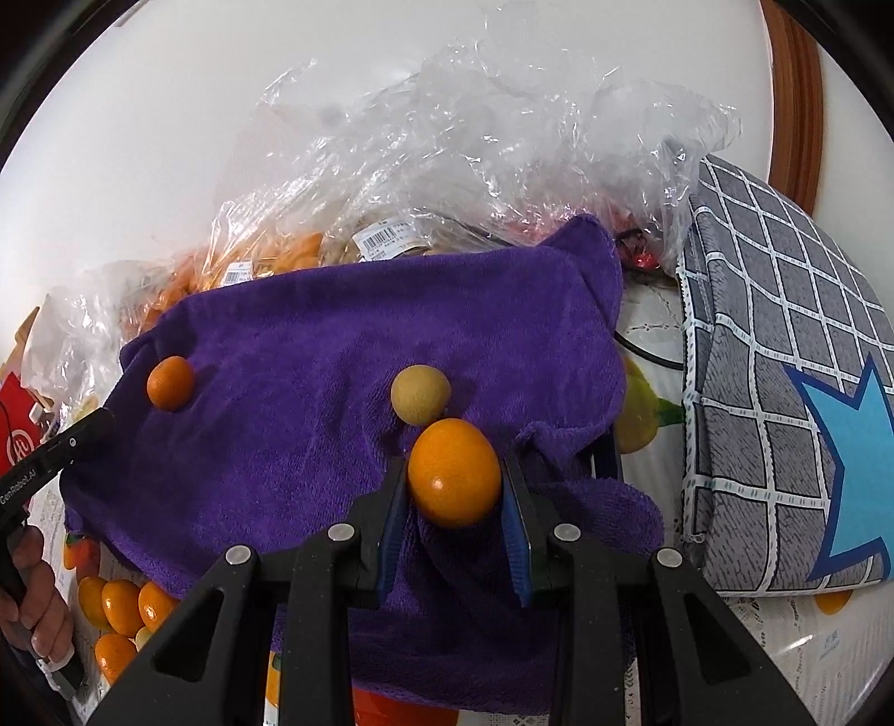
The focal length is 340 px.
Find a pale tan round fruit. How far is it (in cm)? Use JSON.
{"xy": [419, 393], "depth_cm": 14.5}
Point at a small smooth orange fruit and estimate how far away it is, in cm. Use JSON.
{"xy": [454, 480], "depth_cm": 10.2}
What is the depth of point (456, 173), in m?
0.228
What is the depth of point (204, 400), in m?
0.189
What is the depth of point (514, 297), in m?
0.191
